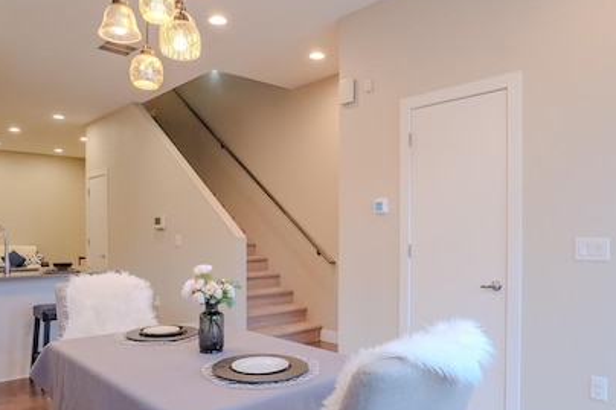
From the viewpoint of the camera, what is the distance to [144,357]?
1.85m

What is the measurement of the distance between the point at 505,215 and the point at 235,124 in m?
4.45

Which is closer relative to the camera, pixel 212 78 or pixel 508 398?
pixel 508 398

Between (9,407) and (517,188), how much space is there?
3643 millimetres

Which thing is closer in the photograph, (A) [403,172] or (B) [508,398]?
(B) [508,398]

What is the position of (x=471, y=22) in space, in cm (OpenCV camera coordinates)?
(101, -112, 309)

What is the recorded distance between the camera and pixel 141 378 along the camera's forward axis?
5.20 feet

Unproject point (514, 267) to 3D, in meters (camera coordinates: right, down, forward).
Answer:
(1.19, 0.37, 2.80)

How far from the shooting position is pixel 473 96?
3.05 metres

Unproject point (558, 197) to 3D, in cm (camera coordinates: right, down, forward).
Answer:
(137, -4, 268)

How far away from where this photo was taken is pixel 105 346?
201 centimetres

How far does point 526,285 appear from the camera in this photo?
276 cm

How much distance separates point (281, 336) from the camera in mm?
4789

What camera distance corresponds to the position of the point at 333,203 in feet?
16.9

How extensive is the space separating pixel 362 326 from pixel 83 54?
11.6ft

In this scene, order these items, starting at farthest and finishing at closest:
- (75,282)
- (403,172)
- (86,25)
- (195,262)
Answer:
(195,262)
(86,25)
(403,172)
(75,282)

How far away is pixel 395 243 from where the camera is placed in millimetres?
3390

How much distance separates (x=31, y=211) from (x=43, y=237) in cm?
58

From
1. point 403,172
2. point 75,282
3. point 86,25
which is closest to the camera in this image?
point 75,282

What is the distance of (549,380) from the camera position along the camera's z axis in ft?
8.70

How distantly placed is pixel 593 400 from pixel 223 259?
131 inches

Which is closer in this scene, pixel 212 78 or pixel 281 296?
pixel 281 296

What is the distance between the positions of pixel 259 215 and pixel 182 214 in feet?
3.50
